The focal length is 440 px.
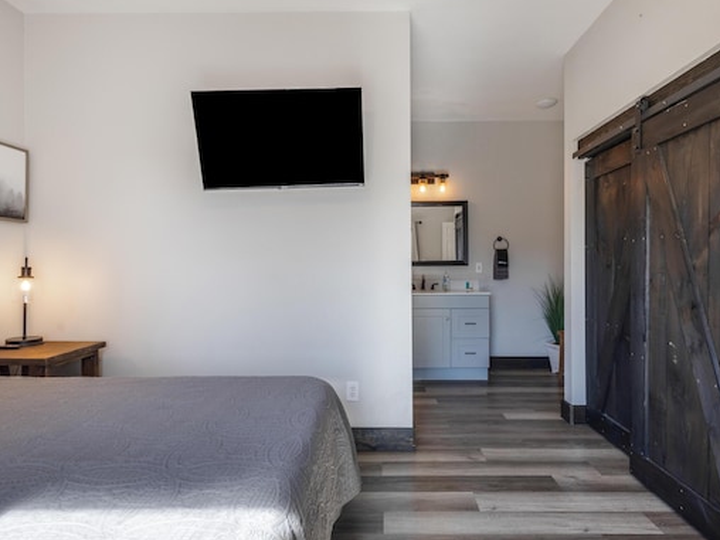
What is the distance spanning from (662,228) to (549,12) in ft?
5.13

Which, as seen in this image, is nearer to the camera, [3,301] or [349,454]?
[349,454]

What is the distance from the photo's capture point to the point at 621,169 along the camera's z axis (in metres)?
2.61

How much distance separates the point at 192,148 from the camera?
2.75m

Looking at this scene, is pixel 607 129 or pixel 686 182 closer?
pixel 686 182

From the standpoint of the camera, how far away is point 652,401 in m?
2.22

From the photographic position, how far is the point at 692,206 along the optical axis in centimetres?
188

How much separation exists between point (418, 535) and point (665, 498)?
124 centimetres

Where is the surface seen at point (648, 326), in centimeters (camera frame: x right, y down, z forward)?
(149, 29, 225)

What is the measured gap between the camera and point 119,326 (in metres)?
2.80

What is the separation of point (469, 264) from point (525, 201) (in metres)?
0.92

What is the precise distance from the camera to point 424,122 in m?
4.84

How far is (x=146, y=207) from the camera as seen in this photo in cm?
277

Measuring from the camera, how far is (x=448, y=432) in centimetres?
305

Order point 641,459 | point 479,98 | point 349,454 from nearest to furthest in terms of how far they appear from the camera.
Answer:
point 349,454, point 641,459, point 479,98

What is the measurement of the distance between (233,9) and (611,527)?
3385mm

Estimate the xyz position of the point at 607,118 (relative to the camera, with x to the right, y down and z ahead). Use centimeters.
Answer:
(151, -93, 263)

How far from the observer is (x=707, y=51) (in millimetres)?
1771

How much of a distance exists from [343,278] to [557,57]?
7.89ft

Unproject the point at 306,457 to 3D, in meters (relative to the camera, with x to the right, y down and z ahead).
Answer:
(-0.15, 0.52, 1.24)

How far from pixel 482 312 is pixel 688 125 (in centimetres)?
278

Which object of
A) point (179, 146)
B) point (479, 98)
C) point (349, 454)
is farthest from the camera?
point (479, 98)

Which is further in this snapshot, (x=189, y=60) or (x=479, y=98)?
(x=479, y=98)
